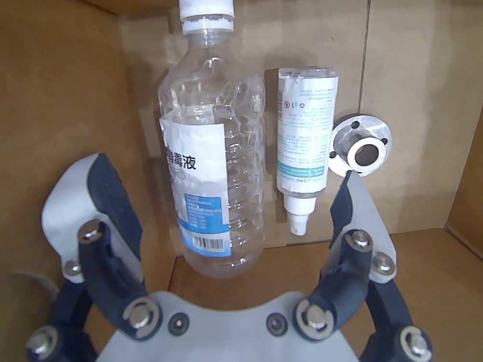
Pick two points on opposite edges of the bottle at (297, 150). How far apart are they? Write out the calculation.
True size ≈ 3.6 cm
Endpoints: (277, 150), (328, 152)
Size in the image = √((328 − 277)² + (152 − 150)²) = 51 px
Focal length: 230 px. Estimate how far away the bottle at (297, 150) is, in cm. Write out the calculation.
Distance from the camera = focal length × true size / size in the image = 230 × 3.6 / 51 = 16.2 cm
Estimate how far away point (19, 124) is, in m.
0.09
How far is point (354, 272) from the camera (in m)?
0.07
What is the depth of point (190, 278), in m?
0.23
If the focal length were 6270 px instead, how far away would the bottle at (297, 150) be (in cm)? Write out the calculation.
Distance from the camera = focal length × true size / size in the image = 6270 × 3.6 / 51 = 442.6 cm
